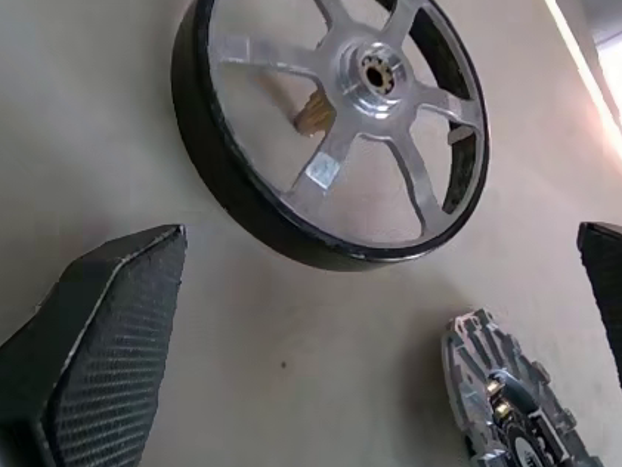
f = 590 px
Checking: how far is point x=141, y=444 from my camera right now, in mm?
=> 81 millimetres
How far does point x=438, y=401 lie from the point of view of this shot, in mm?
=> 162 millimetres
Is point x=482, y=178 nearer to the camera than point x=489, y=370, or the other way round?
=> Point x=482, y=178
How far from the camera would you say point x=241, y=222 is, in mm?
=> 125 millimetres
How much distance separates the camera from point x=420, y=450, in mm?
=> 151 millimetres
